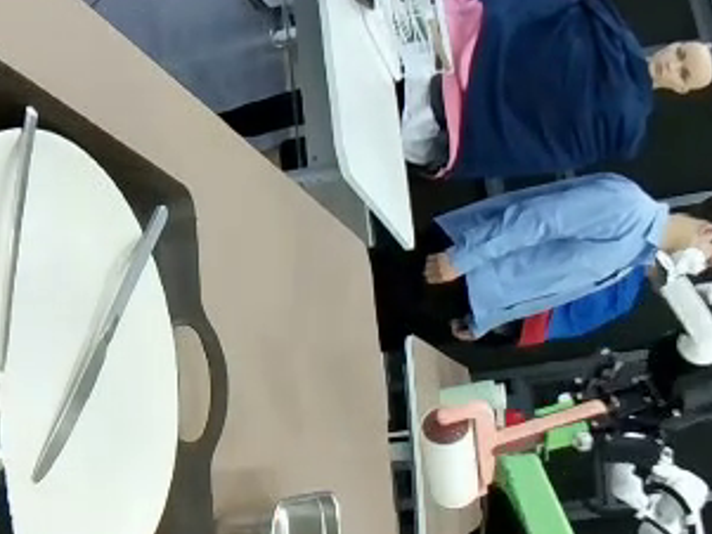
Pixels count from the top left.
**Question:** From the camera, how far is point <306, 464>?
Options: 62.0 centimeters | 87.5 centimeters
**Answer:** 87.5 centimeters

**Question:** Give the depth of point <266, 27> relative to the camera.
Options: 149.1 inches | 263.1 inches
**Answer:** 149.1 inches

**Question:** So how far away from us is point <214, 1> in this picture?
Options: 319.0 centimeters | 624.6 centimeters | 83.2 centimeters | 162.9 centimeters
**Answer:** 319.0 centimeters

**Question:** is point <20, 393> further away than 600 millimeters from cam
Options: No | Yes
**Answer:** No

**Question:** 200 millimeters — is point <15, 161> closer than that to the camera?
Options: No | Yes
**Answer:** No

